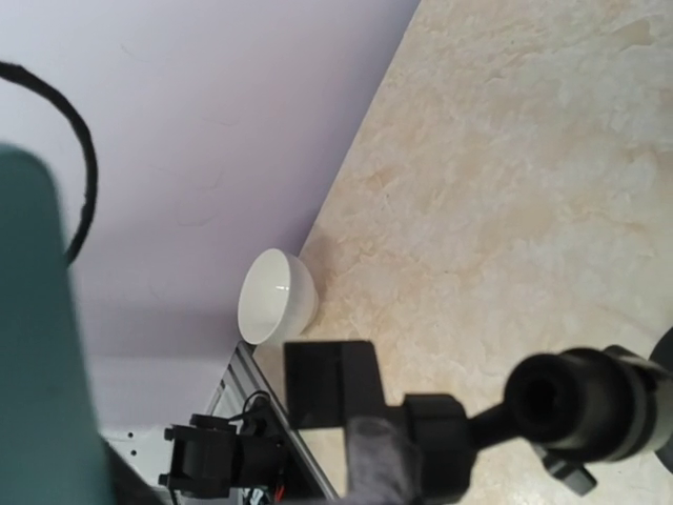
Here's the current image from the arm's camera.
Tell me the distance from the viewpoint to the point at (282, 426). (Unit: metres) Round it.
0.64 m.

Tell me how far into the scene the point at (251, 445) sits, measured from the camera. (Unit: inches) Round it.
23 in.

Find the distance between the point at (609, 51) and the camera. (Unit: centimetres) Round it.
40 cm.

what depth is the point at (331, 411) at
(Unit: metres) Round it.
0.13 m.

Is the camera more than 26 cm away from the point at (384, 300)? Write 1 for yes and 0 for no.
1

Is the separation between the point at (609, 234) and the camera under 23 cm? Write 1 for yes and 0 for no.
0

